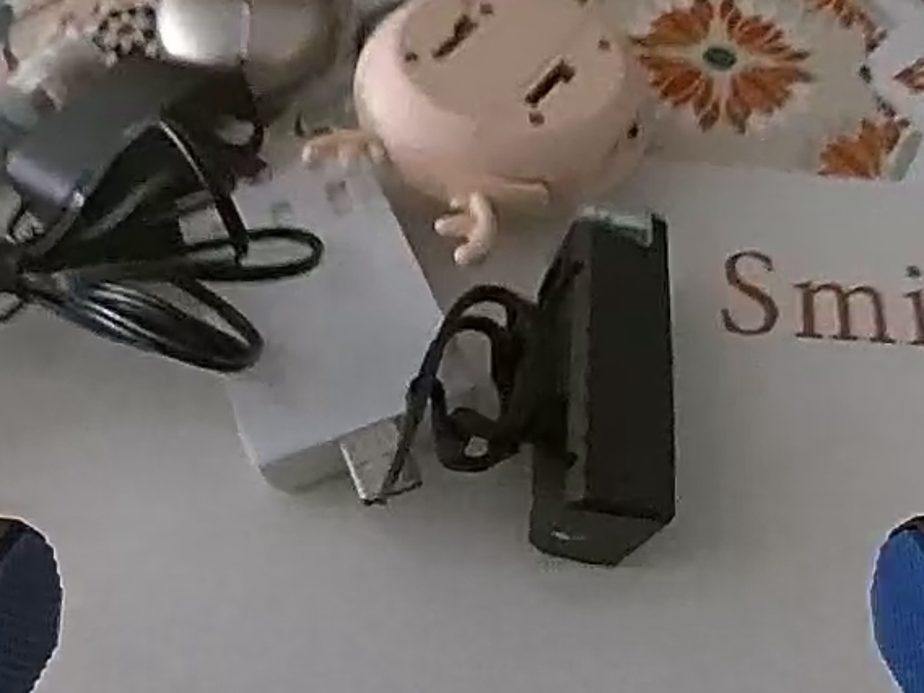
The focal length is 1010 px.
(1) width of the black plug adapter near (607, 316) less than 0.01 m?
Solution: no
(2) State which way the black plug adapter must move sideways for it to be horizontally centred in the photo.
Solution: left
